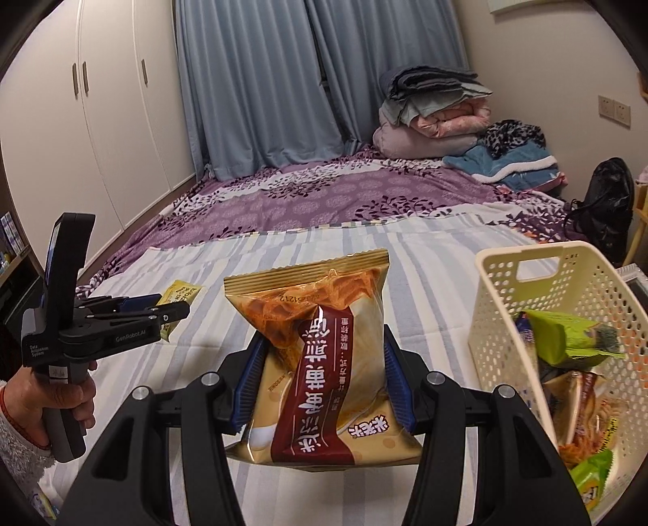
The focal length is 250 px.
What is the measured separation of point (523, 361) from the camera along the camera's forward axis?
0.356 ft

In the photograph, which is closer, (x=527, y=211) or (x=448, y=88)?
(x=527, y=211)

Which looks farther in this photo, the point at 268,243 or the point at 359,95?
the point at 359,95

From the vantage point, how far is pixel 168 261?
0.668m

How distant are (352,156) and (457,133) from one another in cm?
61.9

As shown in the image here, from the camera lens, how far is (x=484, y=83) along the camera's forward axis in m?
0.987

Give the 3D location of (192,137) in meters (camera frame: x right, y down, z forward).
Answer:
(-0.817, -0.808, 1.247)

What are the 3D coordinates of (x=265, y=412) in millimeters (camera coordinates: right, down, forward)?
(-21, 53, 78)

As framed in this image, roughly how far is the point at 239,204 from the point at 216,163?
0.644 m

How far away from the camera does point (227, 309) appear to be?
36.6cm

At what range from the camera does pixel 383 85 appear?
1.098m

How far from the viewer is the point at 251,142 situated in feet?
4.394

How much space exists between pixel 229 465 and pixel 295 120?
152.7cm

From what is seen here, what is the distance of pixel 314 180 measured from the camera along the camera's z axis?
3.604ft

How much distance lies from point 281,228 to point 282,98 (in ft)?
3.224

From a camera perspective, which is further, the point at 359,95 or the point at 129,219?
the point at 359,95

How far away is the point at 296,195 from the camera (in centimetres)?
97.6

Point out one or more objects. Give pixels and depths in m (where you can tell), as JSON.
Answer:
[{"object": "basket", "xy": [522, 263]}, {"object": "green bag", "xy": [574, 336]}, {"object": "chip bag", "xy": [324, 359], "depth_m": 0.083}, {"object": "orange noodle-type bag", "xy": [587, 412]}]
